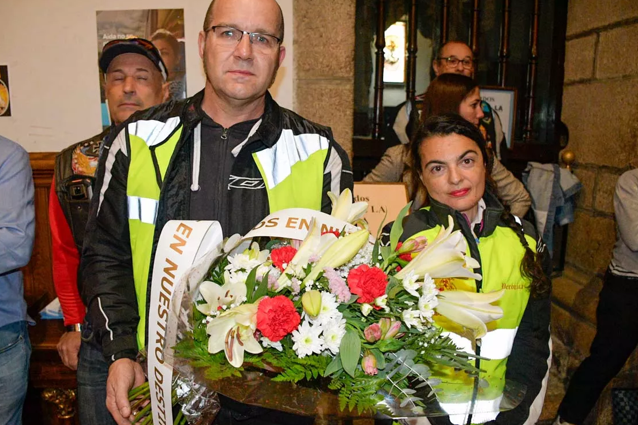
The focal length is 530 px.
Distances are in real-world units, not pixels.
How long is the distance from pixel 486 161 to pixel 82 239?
1430 millimetres

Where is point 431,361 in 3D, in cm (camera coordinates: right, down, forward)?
(20, 27, 96)

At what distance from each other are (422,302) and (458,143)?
0.91 m

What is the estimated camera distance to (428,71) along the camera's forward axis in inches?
129

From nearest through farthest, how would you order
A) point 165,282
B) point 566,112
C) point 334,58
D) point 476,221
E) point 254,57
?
1. point 165,282
2. point 254,57
3. point 476,221
4. point 334,58
5. point 566,112

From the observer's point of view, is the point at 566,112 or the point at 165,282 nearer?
the point at 165,282

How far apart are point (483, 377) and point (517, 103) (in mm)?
2737

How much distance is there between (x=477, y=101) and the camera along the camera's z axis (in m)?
2.47

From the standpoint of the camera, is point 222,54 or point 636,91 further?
point 636,91

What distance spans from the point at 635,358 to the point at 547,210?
0.97m

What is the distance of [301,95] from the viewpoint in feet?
9.24

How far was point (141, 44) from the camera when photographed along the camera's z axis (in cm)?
203

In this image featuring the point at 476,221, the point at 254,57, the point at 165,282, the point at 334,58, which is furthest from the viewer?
the point at 334,58

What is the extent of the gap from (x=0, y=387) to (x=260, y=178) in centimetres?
127

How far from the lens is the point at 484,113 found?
2.96 metres

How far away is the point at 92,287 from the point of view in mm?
1403

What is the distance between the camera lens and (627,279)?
2.67m

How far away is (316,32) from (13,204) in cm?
168

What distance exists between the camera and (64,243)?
194 cm

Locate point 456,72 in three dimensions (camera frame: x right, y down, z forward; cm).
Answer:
(72, -73, 275)

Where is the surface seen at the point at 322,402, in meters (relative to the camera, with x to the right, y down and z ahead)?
(0.01, 0.34, 0.94)

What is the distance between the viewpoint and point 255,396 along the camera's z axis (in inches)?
37.8

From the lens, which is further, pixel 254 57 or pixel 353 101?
pixel 353 101
